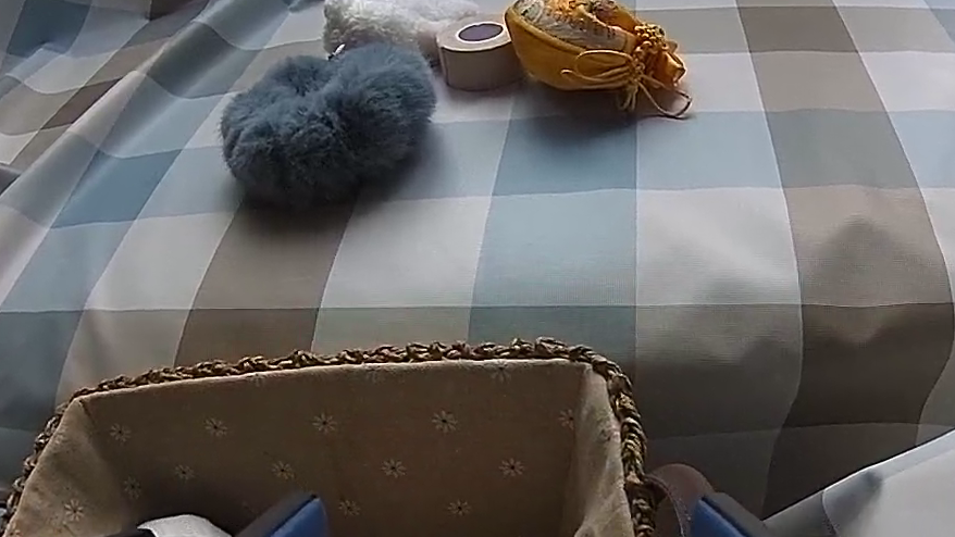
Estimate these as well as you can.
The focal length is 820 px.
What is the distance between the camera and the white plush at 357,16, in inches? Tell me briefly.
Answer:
Looking through the camera, the white plush at 357,16 is about 15.9 inches away.
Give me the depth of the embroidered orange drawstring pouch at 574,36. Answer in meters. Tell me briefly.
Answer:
The embroidered orange drawstring pouch at 574,36 sits 0.358 meters from the camera.
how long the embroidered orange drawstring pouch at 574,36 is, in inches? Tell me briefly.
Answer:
The estimate for the length of the embroidered orange drawstring pouch at 574,36 is 3.6 inches.
